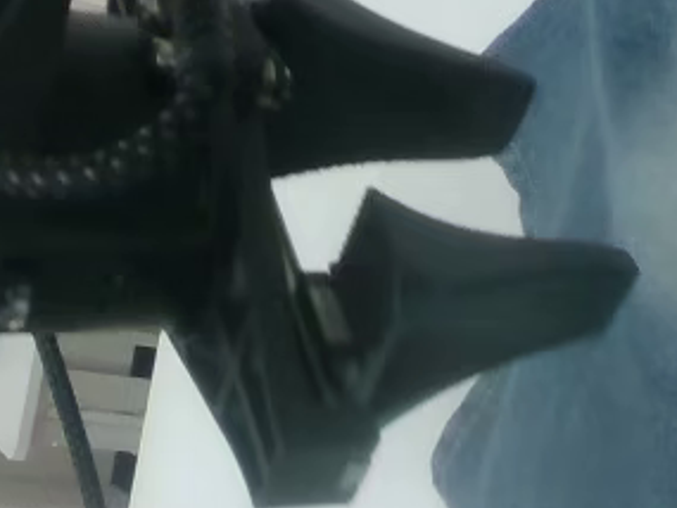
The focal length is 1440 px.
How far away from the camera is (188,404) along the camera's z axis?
2.603 ft

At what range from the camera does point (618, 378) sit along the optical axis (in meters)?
0.41

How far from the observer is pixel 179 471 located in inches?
31.15

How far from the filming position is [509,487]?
1.502 feet

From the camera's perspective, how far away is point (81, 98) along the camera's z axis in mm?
251

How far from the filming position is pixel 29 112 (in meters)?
0.24
